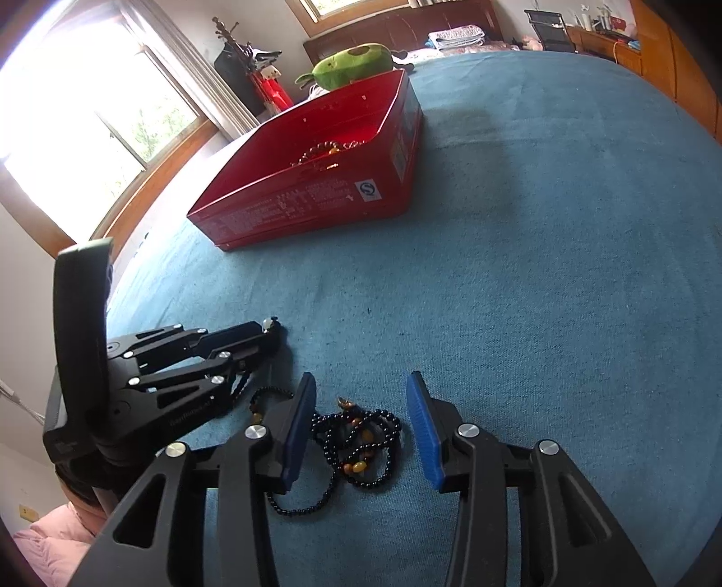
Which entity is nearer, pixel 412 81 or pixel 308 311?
pixel 308 311

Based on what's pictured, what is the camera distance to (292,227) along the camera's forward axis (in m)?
0.249

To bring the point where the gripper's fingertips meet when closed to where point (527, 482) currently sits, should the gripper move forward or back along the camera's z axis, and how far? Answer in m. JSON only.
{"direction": "back", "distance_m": 0.074}

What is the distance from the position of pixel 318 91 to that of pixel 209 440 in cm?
83.8

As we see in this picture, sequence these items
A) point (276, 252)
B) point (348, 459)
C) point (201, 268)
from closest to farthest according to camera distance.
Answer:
point (348, 459) < point (276, 252) < point (201, 268)

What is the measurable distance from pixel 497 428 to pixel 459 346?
0.164 ft

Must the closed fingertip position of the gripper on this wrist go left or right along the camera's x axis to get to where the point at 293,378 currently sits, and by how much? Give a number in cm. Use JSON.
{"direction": "left", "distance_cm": 4.6}

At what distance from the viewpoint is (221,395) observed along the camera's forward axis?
12.6 cm

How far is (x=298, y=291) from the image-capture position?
0.216 meters

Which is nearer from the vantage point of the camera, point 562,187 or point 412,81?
point 562,187

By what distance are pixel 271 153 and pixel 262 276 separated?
0.857 feet

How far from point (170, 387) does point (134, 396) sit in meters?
0.022

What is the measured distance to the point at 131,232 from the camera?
3.629ft

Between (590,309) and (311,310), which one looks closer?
(590,309)

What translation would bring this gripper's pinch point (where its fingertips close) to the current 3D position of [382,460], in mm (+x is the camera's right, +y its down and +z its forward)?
(11, 44, 1)

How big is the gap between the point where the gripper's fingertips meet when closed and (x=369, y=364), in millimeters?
32

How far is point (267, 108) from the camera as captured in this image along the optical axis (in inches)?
73.57

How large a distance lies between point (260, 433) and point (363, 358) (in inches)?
3.82

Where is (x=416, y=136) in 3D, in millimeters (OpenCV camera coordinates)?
(59, -179, 246)

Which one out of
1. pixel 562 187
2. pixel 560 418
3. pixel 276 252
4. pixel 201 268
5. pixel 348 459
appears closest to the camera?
pixel 560 418

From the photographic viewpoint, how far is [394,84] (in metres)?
0.275

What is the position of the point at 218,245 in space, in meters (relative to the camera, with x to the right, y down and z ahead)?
(-0.176, -0.077, 0.304)

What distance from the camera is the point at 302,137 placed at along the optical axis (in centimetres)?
37.8

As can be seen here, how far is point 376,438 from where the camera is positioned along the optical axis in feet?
0.447

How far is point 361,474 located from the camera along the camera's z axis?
13.0 cm

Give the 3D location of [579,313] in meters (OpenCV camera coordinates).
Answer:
(0.122, 0.003, 0.119)

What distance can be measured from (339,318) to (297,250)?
91 millimetres
